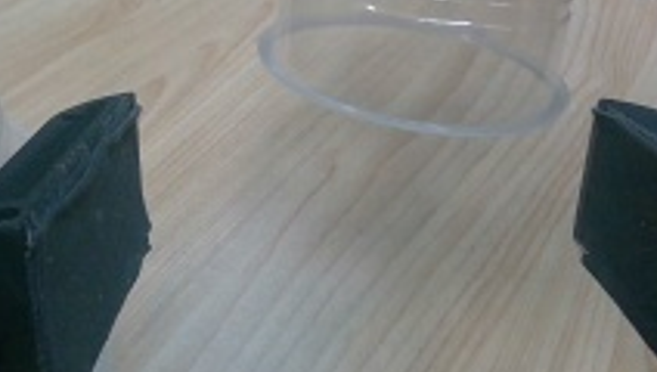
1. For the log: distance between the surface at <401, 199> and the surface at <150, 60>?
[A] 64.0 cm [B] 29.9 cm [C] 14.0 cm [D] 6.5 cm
C
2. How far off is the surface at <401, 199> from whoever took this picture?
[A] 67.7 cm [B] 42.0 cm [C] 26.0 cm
C
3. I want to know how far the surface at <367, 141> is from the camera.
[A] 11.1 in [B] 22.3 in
A
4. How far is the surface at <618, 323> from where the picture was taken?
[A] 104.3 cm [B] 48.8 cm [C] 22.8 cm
C
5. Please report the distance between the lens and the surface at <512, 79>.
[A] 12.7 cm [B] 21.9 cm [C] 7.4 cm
A
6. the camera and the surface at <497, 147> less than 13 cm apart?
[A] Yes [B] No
B
